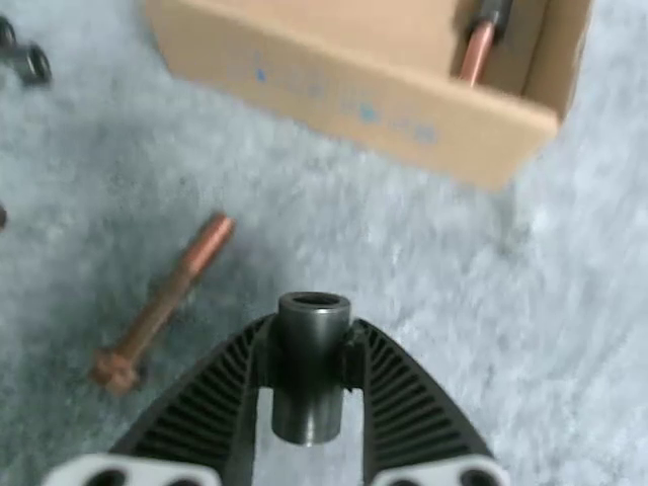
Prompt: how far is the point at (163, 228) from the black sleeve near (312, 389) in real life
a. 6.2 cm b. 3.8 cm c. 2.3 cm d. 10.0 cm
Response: d

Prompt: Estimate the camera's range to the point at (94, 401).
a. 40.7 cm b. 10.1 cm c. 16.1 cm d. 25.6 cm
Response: c

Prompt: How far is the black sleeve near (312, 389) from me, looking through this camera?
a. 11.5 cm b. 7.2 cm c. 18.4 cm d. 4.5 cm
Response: a

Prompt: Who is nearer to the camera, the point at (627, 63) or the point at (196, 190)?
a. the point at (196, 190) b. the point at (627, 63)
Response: a

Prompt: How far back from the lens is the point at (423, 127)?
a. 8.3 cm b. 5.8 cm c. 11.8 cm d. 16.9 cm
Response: d

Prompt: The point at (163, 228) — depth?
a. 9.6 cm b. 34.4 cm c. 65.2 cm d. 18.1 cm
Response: d

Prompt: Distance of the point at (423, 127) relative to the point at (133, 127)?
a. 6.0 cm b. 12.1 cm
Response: b

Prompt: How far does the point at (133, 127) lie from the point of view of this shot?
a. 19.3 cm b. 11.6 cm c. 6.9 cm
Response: a

